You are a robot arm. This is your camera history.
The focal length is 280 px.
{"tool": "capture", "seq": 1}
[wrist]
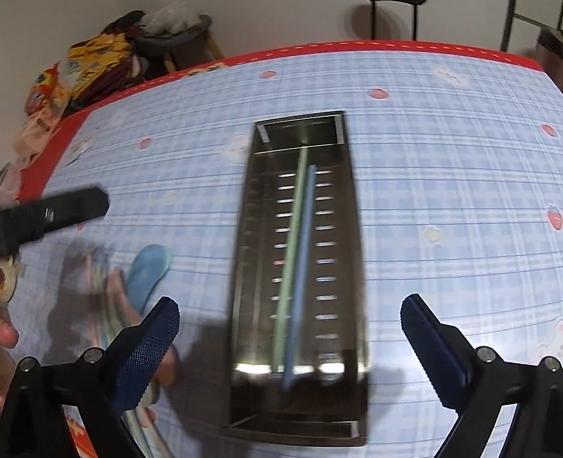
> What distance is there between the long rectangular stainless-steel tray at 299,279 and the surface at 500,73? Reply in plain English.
Close to 46.9 cm.
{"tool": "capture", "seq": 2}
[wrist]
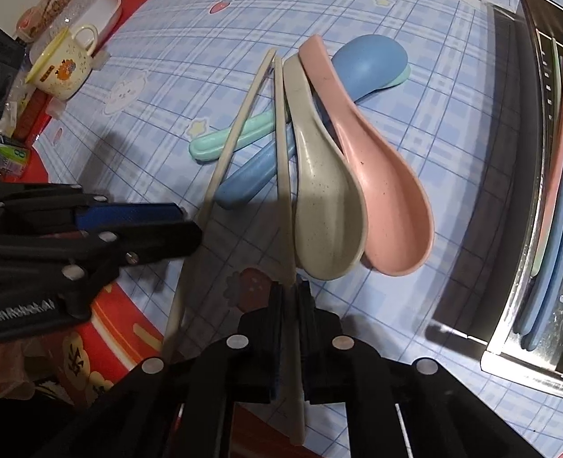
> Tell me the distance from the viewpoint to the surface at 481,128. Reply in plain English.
12.0 cm or so.
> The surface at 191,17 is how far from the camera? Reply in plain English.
It's about 23.4 cm away.
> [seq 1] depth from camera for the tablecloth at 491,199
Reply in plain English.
Around 21.5 cm.
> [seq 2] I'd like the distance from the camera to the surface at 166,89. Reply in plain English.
20.5 cm from the camera.
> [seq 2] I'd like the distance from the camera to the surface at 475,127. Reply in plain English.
12.1 cm or so.
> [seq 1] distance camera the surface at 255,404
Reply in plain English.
18.4 cm, roughly.
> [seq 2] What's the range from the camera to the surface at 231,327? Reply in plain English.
Around 13.9 cm.
